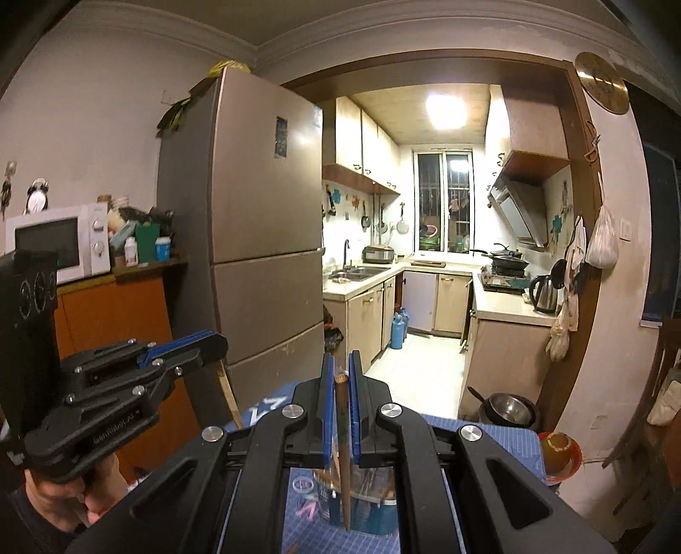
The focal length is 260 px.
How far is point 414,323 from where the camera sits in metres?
2.945

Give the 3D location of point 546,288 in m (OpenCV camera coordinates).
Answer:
(1.184, -0.011, 1.159)

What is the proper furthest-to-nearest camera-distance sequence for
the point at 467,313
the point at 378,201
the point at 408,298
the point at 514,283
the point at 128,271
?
the point at 378,201 → the point at 408,298 → the point at 467,313 → the point at 514,283 → the point at 128,271

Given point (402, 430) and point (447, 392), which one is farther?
point (447, 392)

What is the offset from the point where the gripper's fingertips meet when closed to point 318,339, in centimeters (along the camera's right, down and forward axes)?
(-10.1, 19.9, 111.4)

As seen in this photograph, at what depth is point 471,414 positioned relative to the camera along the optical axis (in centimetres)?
138.3

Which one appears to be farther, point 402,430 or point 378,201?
point 378,201

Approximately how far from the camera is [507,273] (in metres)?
1.664

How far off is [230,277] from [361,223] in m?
2.457

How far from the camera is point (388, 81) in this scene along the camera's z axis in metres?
1.111

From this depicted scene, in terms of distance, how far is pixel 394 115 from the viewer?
2069mm

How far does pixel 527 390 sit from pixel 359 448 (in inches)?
65.79

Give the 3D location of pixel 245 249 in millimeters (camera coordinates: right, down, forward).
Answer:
(-311, -134, 823)

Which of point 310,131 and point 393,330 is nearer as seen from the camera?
point 310,131

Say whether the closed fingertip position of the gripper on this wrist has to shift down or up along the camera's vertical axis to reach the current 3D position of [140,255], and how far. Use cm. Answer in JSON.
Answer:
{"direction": "up", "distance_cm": 15.4}

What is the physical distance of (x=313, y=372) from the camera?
1226 mm

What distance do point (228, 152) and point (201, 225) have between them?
0.250 meters

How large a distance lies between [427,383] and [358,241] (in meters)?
1.753

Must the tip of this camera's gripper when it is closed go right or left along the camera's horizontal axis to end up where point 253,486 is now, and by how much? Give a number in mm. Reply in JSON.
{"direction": "left", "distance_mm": 22}

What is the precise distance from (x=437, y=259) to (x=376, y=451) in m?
3.302

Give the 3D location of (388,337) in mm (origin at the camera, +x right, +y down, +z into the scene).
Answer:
(500, 480, 2602)

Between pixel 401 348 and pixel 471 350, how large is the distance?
4.089ft

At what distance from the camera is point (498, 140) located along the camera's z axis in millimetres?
1341

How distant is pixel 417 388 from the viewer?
191.0 cm

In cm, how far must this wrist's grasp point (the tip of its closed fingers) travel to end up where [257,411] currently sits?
63.6

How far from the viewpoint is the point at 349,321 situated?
170.1 cm

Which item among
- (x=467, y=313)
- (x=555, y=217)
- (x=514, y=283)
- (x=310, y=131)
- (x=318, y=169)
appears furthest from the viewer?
(x=467, y=313)
